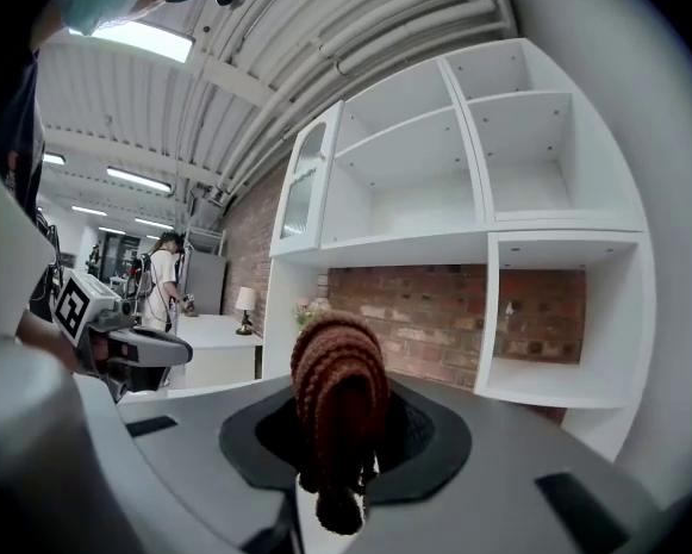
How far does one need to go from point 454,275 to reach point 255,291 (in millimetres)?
1428

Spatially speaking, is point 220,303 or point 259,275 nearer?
point 259,275

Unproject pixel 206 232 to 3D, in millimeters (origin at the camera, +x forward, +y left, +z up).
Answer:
(2585, 2363, 758)

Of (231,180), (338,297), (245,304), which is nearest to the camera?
(338,297)

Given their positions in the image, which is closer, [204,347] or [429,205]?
[429,205]

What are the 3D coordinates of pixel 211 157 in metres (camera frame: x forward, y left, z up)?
(2.100, 2.062, 1.834)

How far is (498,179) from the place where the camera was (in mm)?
405

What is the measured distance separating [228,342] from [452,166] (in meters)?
1.526

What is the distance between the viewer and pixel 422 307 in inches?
23.17

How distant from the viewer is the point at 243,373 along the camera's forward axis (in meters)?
1.072

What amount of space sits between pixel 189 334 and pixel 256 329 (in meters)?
0.536

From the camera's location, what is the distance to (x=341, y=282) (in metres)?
0.855

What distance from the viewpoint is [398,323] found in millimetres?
638

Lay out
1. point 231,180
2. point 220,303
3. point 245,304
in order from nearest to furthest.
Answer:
point 245,304
point 231,180
point 220,303

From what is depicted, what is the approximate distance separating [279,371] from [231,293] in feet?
6.025

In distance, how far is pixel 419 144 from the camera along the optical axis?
0.427m

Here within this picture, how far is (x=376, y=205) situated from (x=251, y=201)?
2128 mm

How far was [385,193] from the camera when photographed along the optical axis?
66.5 cm

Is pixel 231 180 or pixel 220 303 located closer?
pixel 231 180

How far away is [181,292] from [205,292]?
319mm

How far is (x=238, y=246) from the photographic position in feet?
7.129

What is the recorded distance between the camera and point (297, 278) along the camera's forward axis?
784 mm

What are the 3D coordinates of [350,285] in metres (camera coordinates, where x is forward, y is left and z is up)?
(0.815, -0.022, -0.038)
